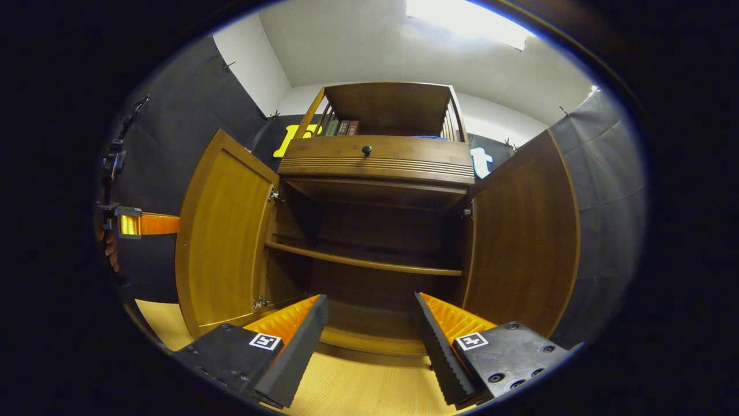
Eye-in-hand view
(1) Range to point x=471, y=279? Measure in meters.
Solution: 0.350 meters.
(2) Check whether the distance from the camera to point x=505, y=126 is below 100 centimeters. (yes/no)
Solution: No.
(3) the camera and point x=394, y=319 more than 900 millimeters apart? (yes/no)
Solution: No.
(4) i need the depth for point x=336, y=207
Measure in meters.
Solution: 0.799 meters.
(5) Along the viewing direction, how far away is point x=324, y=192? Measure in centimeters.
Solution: 62.2 centimeters.
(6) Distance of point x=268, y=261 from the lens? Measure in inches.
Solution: 18.3 inches.
